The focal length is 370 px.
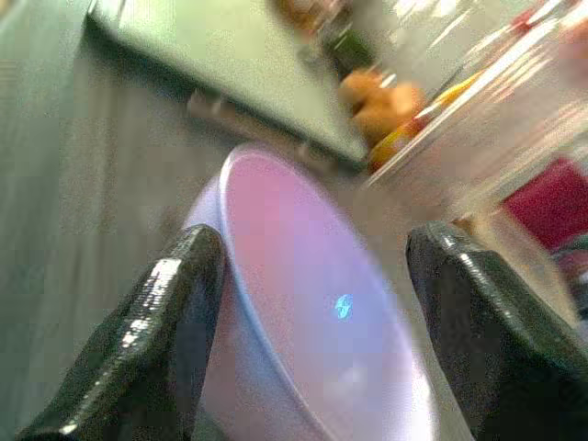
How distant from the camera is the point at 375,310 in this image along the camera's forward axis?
0.198 m

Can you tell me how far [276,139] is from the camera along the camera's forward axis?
31.8 cm

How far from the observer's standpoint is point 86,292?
153 mm

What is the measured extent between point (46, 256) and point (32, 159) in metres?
0.054

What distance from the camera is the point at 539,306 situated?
61 mm

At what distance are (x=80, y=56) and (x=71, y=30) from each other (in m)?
0.022

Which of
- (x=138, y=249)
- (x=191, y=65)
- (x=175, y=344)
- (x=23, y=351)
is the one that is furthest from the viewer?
(x=191, y=65)

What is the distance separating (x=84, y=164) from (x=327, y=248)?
0.447 ft

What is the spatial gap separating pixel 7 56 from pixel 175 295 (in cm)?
21.5

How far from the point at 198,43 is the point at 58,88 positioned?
13.4 centimetres

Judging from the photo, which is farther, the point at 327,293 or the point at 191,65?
the point at 191,65

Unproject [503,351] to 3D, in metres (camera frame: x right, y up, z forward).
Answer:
(0.035, -0.022, 0.061)

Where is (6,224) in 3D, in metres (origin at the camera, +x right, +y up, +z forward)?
(-0.116, -0.004, 0.149)

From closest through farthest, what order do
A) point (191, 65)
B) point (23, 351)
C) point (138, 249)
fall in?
point (23, 351) → point (138, 249) → point (191, 65)

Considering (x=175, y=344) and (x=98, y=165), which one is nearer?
(x=175, y=344)

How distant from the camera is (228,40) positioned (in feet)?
1.165

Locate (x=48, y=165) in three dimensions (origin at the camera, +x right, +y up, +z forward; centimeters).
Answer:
(-11.8, 2.4, 17.8)

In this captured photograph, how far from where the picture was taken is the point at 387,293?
200 mm

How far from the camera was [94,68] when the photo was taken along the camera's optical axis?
240 mm

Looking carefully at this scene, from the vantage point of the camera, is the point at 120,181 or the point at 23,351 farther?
the point at 120,181

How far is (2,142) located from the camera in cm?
17.0

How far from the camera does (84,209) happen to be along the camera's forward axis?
0.176 metres

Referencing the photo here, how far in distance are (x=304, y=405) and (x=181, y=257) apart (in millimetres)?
54
